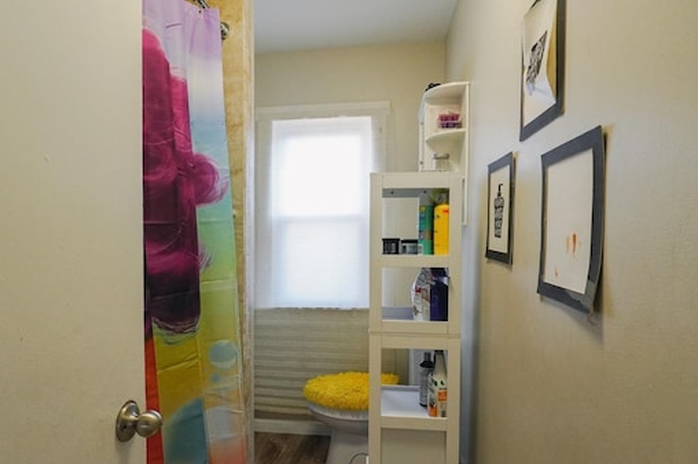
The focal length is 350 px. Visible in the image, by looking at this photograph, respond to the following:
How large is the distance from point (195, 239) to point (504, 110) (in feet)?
3.44

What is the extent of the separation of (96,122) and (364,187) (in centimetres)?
186

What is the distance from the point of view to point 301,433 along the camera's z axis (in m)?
2.31

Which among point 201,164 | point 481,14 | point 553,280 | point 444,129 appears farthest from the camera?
point 444,129

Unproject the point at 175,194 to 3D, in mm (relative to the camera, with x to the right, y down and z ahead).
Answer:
(-499, -105, 983)

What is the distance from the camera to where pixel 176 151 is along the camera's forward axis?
1.00 meters

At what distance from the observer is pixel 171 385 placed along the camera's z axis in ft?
3.03

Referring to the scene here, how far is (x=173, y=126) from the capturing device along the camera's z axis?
986mm

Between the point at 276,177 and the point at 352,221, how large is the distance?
0.60 meters

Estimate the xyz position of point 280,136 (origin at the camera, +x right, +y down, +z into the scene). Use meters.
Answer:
(-0.48, -0.65, 2.43)

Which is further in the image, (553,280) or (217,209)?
(217,209)

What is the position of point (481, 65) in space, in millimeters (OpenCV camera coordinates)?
(517, -656, 1471)

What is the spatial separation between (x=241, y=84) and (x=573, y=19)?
1.11m

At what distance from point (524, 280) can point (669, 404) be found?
52 cm

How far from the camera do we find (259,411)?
2.36 meters

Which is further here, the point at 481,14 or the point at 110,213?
the point at 481,14

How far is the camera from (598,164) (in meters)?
0.63

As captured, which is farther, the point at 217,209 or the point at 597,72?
the point at 217,209

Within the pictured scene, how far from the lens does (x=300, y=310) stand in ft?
7.75

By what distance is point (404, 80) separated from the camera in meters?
2.41

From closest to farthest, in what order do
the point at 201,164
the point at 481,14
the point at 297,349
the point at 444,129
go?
the point at 201,164 → the point at 481,14 → the point at 444,129 → the point at 297,349

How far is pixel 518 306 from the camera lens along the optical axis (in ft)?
3.33

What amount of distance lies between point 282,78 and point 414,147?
1029 millimetres
